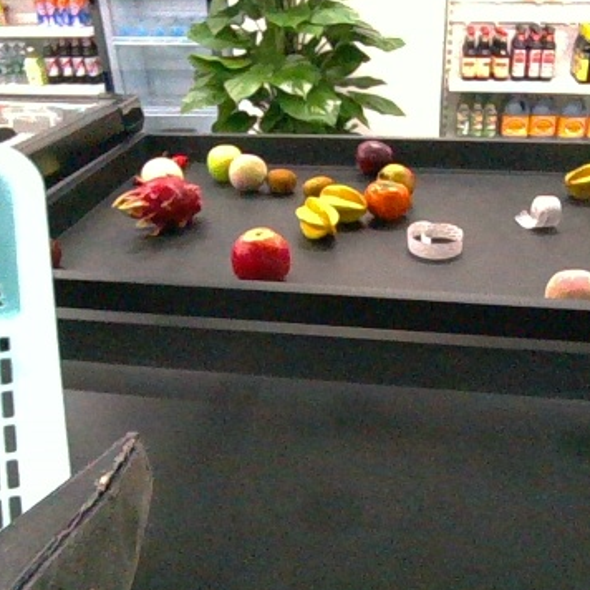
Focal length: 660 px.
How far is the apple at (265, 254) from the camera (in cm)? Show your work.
True span ≈ 9.4 cm
Endpoints: (231, 254), (290, 254)
Span in the image = 290 - 231 = 59 px
Distance from the camera = focal length × true span / span in the image = 660 × 9.4 / 59 = 105.2 cm
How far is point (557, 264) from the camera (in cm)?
110.0
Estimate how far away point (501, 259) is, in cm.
111.9
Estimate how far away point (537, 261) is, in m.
1.11
